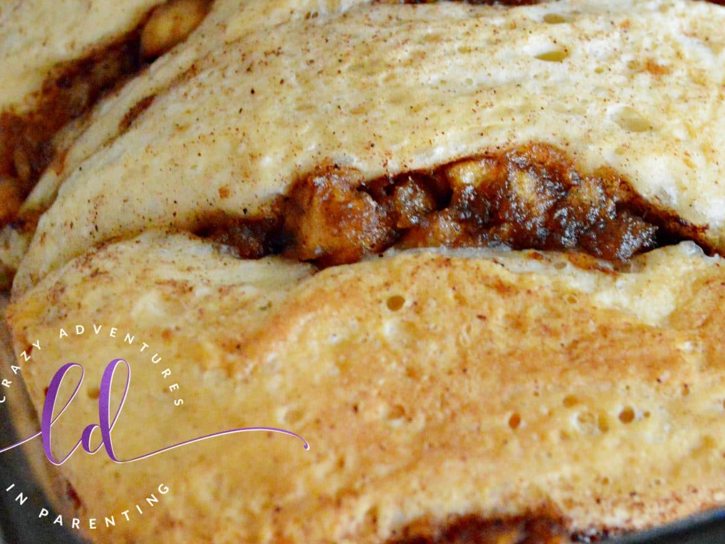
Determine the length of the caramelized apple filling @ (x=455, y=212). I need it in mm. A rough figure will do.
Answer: I'd say 52 mm.
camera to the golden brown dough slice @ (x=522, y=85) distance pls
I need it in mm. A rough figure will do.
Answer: Approximately 144 mm.
